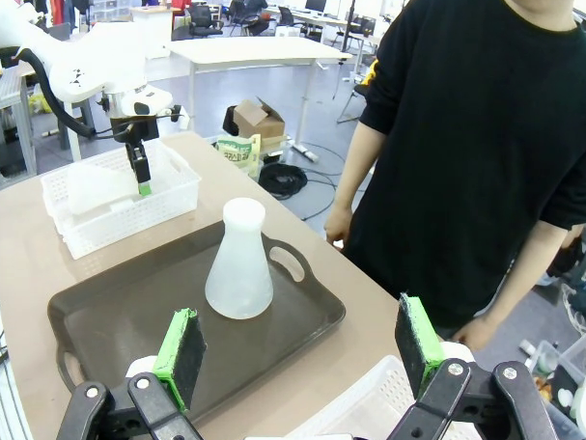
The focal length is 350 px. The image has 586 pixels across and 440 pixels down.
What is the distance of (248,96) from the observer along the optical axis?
12.452 ft

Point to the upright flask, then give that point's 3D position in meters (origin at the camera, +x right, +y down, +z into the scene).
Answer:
(240, 261), at (-0.067, 0.054, 0.444)

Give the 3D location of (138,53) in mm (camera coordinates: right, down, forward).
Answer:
(-265, -289, 515)

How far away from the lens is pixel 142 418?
0.244ft

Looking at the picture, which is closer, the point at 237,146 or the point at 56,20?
the point at 237,146

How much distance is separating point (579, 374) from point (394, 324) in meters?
1.684

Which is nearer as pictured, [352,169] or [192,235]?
[192,235]

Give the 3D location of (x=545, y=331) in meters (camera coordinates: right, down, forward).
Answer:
(1.593, 0.687, 1.704)

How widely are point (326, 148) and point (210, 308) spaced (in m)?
2.646

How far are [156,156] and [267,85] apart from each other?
3814 mm

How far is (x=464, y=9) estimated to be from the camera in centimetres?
39.5

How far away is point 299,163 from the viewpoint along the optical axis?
2732 mm

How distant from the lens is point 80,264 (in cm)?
53.1

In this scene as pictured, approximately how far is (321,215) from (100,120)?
95.03 inches

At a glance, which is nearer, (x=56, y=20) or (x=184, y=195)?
(x=184, y=195)

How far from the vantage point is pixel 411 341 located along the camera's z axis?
0.112m

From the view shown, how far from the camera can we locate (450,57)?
1.424 ft

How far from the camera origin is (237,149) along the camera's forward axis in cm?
212.1
